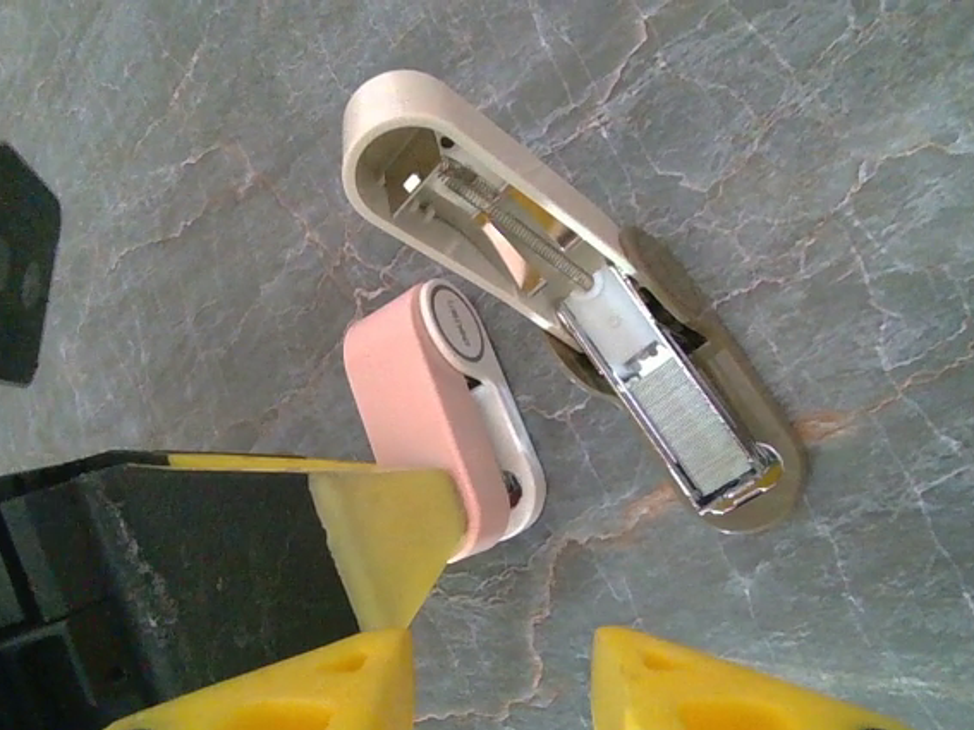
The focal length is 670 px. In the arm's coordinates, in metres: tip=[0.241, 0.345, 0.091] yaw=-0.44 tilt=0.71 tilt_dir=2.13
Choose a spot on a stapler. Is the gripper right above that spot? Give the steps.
Stapler: at (607, 318)
Spot straight below the gripper: (691, 536)
Error right in the picture: about -0.012 m
Error up in the picture: about 0.049 m
Picture right, in the arm's axes = (cos(yaw), sin(yaw)) = (cos(-0.44), sin(-0.44)) = (0.905, -0.426)
Picture up, in the arm's axes = (-sin(yaw), cos(yaw)) = (0.426, 0.905)
Move = error right * picture right + error up * picture up = -0.012 * (0.905, -0.426) + 0.049 * (0.426, 0.905) = (0.010, 0.049) m
Goal = tip + move = (0.241, 0.345) + (0.010, 0.049) = (0.251, 0.394) m
Length of the move = sqrt(0.010^2 + 0.049^2) = 0.050 m
Lined up (within 0.02 m)? 0.050 >= 0.02, so no
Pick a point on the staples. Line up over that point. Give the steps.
Staples: at (687, 421)
Spot straight below the gripper: (691, 536)
Error right in the picture: about 0.005 m
Error up in the picture: about 0.028 m
Picture right, in the arm's axes = (cos(yaw), sin(yaw)) = (cos(-0.44), sin(-0.44)) = (0.905, -0.426)
Picture up, in the arm's axes = (-sin(yaw), cos(yaw)) = (0.426, 0.905)
Move = error right * picture right + error up * picture up = 0.005 * (0.905, -0.426) + 0.028 * (0.426, 0.905) = (0.016, 0.023) m
Goal = tip + move = (0.241, 0.345) + (0.016, 0.023) = (0.257, 0.368) m
Length of the move = sqrt(0.016^2 + 0.023^2) = 0.028 m
Lined up already (within 0.02 m)? 0.028 >= 0.02, so no
